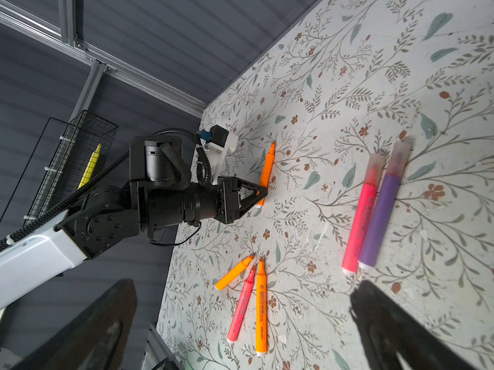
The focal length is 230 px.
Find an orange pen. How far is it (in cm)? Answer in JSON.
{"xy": [268, 164], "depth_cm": 42.4}
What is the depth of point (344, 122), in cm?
32.4
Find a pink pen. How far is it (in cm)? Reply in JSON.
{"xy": [246, 292], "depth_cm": 37.5}
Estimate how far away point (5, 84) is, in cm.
61.3
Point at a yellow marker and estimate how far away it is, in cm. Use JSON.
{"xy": [244, 263], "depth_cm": 40.0}
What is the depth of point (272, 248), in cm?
36.8
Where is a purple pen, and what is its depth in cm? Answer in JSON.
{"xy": [389, 188], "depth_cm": 23.9}
